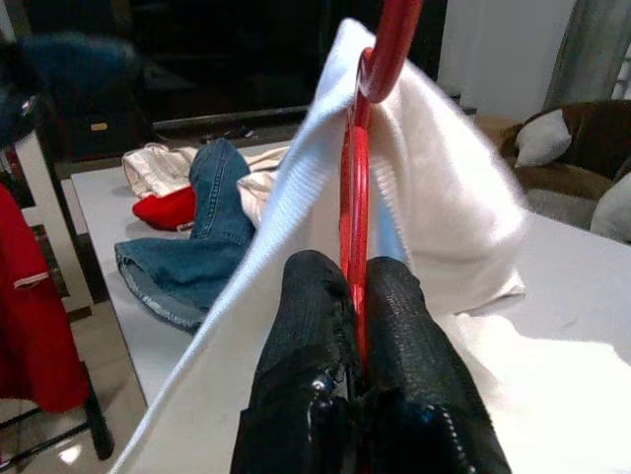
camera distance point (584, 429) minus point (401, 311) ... 27 centimeters.
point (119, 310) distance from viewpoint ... 47 centimeters.
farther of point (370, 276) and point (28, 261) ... Point (28, 261).
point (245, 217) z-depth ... 58 centimeters.
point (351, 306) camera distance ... 8 centimeters.
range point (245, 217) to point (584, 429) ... 45 centimeters.
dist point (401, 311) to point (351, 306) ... 1 centimeter.
